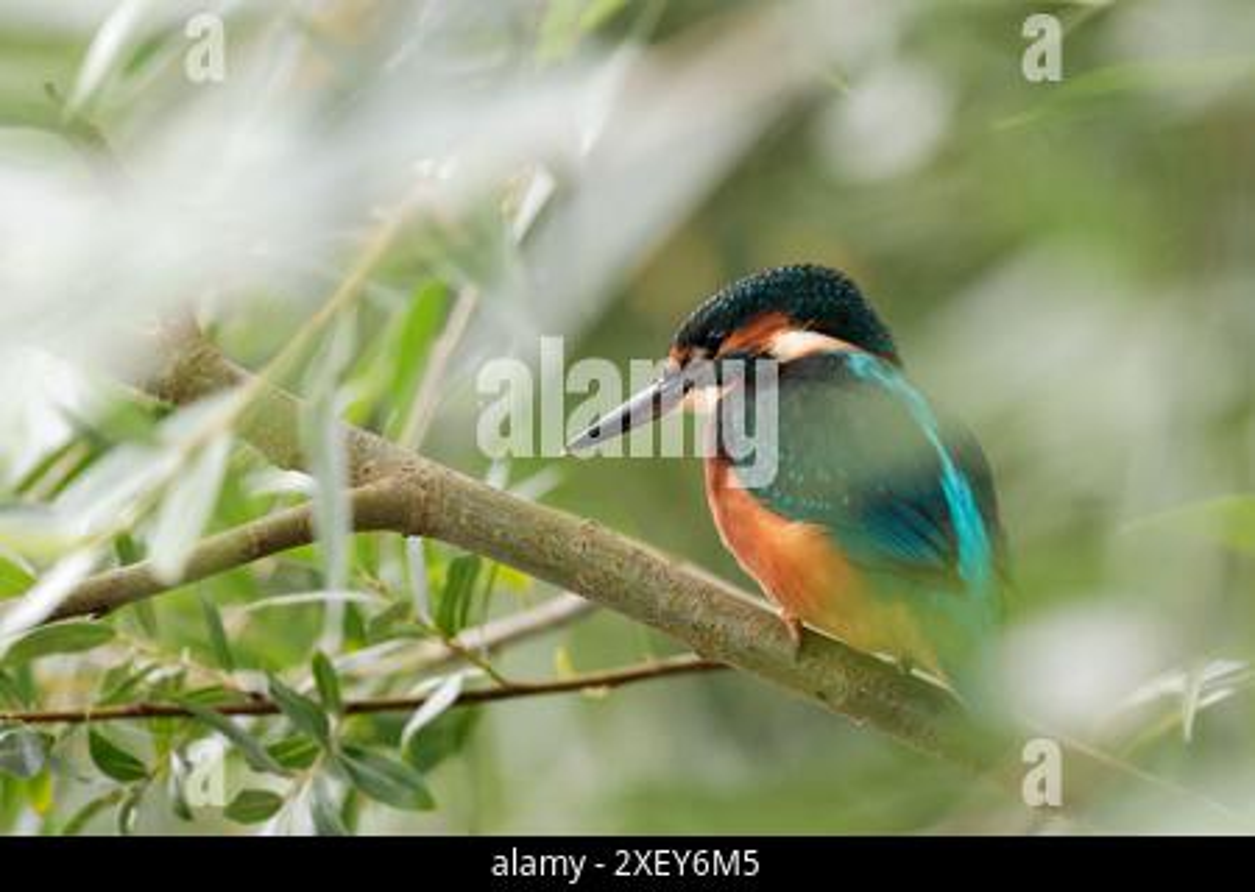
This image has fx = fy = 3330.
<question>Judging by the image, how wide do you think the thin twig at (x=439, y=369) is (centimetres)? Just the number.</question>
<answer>0.4</answer>
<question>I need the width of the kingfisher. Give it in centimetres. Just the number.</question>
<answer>5.4</answer>
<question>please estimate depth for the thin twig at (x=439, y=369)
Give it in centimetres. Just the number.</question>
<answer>72.4</answer>
